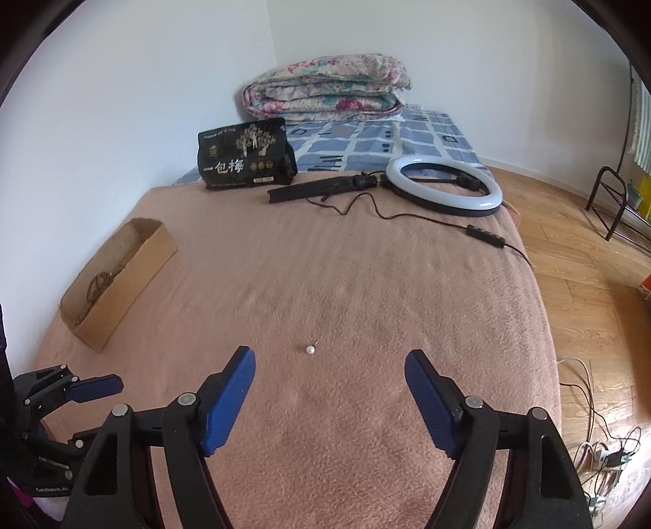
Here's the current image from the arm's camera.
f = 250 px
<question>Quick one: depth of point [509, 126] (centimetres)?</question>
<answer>99.1 centimetres</answer>
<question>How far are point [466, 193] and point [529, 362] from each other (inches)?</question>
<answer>14.0 inches</answer>
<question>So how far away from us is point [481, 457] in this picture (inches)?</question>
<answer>1.8 inches</answer>
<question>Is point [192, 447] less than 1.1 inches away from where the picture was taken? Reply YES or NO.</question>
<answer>NO</answer>
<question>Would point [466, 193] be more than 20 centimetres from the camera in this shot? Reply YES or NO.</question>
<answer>YES</answer>
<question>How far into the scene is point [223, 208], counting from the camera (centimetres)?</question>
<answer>48.1 centimetres</answer>
